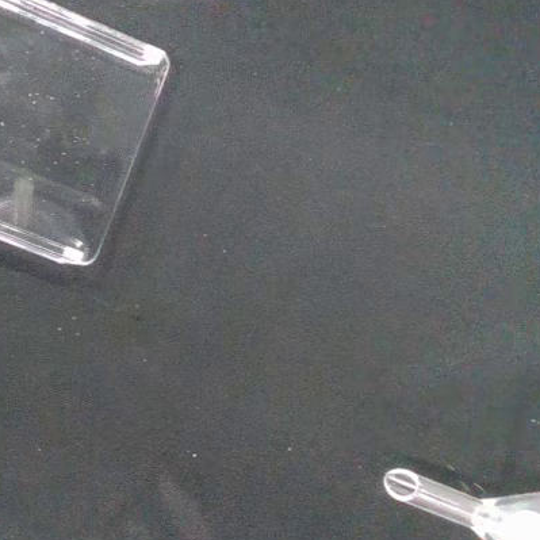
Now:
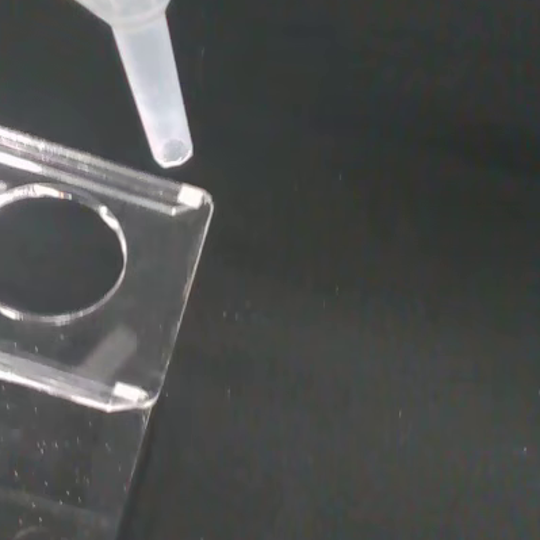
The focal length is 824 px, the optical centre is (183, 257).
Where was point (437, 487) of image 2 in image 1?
[485, 195]
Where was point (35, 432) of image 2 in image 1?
[27, 79]
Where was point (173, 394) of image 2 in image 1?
[196, 56]
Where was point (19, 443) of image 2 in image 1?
[7, 89]
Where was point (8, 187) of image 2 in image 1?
out of view
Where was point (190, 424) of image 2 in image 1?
[212, 93]
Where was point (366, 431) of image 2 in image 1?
[415, 124]
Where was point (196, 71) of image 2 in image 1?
out of view
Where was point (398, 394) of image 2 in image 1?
[459, 86]
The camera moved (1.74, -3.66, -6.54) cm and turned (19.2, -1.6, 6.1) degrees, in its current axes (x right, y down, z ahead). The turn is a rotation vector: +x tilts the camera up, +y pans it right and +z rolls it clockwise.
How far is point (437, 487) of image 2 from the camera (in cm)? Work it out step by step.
Same point in image 1: (485, 195)
Lens distortion: small
Without the rotation = (485, 195) rotated by (-19.2, 1.6, -6.1) degrees = (526, 442)
Disparity in x = 526 - 437 = 89 px
Pixels from centre = 526 - 183 = 343 px
Depth = (focal length * move right - pixels from centre * move ahead) / disparity = (824 * 1.74 - 343 * (-6.54)) / 89 = (1433.76 - (-2243.22)) / 89 = 3676.98 / 89 = 41.3 cm
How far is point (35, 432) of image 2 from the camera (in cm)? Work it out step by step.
Same point in image 1: (27, 79)
Lens distortion: small
Without the rotation = (27, 79) rotated by (-19.2, 1.6, -6.1) degrees = (50, 374)
Disparity in y = 374 - 432 = -58 px
Pixels from centre = 374 - 257 = 117 px
Depth = (focal length * move down - pixels from centre * move ahead) / disparity = (824 * (-3.66) - 117 * (-6.54)) / (-58) = (-3015.84 - (-765.18)) / (-58) = -2250.66 / (-58) = 38.8 cm
